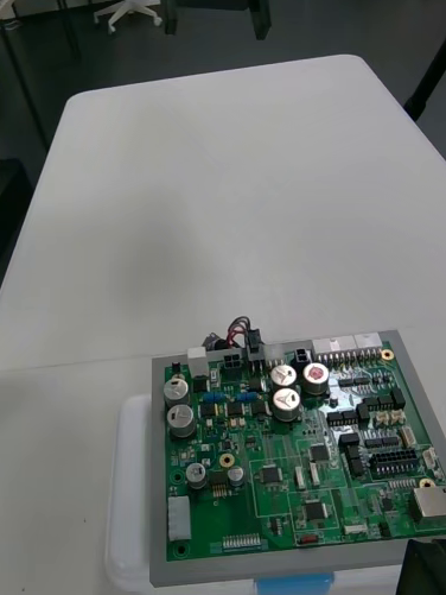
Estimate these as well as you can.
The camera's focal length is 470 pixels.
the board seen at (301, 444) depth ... 306 mm
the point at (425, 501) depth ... 262 mm
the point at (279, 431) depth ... 314 mm
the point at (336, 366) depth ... 346 mm
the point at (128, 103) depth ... 1104 mm
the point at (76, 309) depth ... 619 mm
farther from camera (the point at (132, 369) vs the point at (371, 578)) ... the point at (132, 369)
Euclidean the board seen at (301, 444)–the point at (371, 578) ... 158 mm
